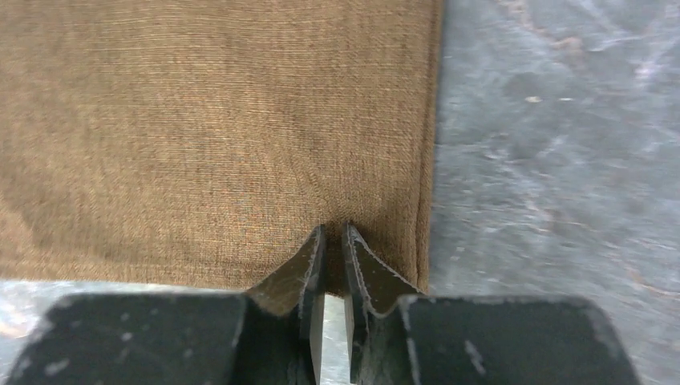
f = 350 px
Prompt: Compute the norm of the vector from point (435,278) to point (471,160). Measure in cm. No need to be exact. Digits only.
Response: 5

Prompt: What's the z-distance of point (79,32) from the camera? Measure in cm. No need to be exact. Digits only.
Response: 15

Prompt: How far is point (79,32) from point (494,214)? Measure in cm. No need to be exact. Digits only.
Response: 20

Prompt: Looking at this photo, what's the depth of point (494,214)? Measure in cm. No need to be exact. Digits only.
Response: 15

Prompt: Along the viewing direction, how far away is point (35,56)? Measure in cm. No need to be exact. Digits only.
Response: 16

Prompt: What's the depth of point (250,131) in this frame? Measure in cm. No need to be exact. Digits only.
Response: 15

Prompt: Please report the distance between the lens and point (170,167). Measure in cm. No need to be exact. Digits only.
Response: 16

